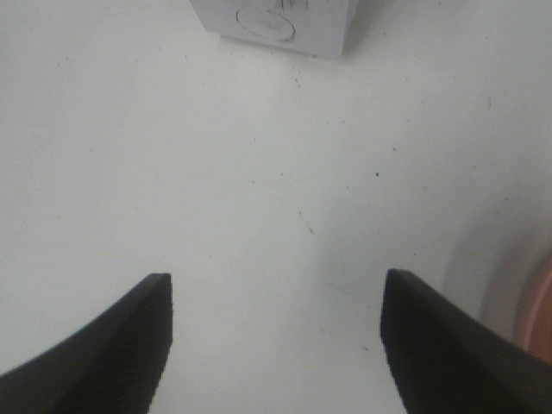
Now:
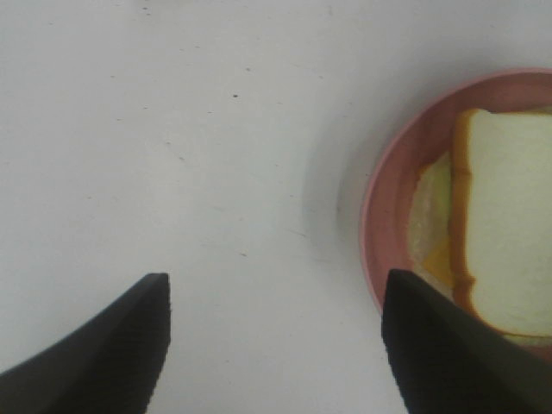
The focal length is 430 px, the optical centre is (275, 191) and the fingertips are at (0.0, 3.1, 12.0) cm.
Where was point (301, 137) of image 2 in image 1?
[445, 228]
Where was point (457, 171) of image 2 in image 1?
out of view
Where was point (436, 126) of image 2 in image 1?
out of view
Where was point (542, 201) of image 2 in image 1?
out of view
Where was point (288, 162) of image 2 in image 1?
[428, 253]
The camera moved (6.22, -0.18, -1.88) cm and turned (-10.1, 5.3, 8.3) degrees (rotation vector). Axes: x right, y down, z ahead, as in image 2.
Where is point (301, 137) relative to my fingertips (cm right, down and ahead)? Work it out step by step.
In image 1: (445, 228)
Lens distortion: small
With the camera's turn undone = (445, 228) rotated by (10.1, -5.3, -8.3) degrees = (399, 131)
Shift in x = 399 - 301 = 98 px
Pixels from centre = 399 - 275 = 124 px
Depth = (focal length * move right - pixels from centre * move ahead) / shift = (430 * 6.22 - 124 * (-1.88)) / 98 = (2674.6 - (-233.12)) / 98 = 2907.72 / 98 = 29.7 cm
Right of the camera = (x - centre x) * depth / focal length = (301 - 275) * 29.7 / 430 = 1.8 cm
Down from the camera = (y - centre y) * depth / focal length = (137 - 191) * 29.7 / 430 = -3.7 cm
Offset = (right, down, depth) - fingertips = (1.8, -3.7, 29.7) - (0.0, 3.1, 12.0) = (1.8, -6.8, 17.7) cm
Between the fingers? no
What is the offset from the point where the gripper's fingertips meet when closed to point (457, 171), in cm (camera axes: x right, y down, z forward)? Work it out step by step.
In image 1: out of view, so can't triangulate
Depth by eye: about 26.0 cm
Right of the camera = (x - centre x) * depth / focal length = (457 - 275) * 26.0 / 430 = 11.0 cm
Down from the camera = (y - centre y) * depth / focal length = (171 - 191) * 26.0 / 430 = -1.2 cm
Offset = (right, down, depth) - fingertips = (11.0, -1.2, 26.0) - (0.0, 3.1, 12.0) = (11.0, -4.3, 14.0) cm
Between the fingers? no
